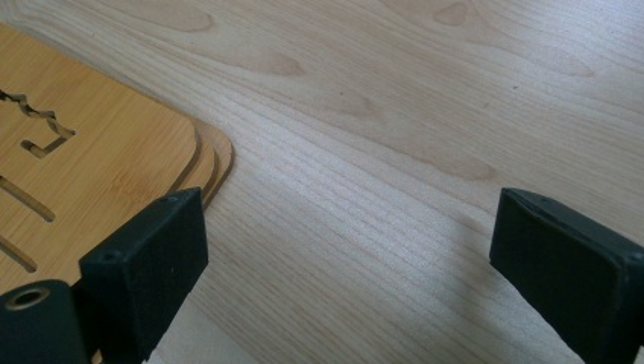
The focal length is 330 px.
Prompt: Along the viewing direction, how far away is the board near column 91, row 175, in cm? Just the number.
Response: 11.9

Prompt: The spot at pixel column 132, row 345 is how far from the board near column 91, row 175, in cm? Just the number.
Response: 8.2

Prompt: Answer this for the image: the spot at pixel column 170, row 251 closer to the camera than the spot at pixel column 252, row 102? Answer yes or no.
Response: yes

Prompt: Depth check: which is nearer the camera, the spot at pixel column 132, row 345 or the spot at pixel column 301, row 40?
Response: spot at pixel column 132, row 345

Prompt: Please tell me the depth of the spot at pixel column 620, row 137 as seen from the camera. Measure in cm. Just the number.
Response: 11.5

Prompt: Camera-to-spot at pixel column 378, row 67 range, in cm? Just the number.
Response: 13.3

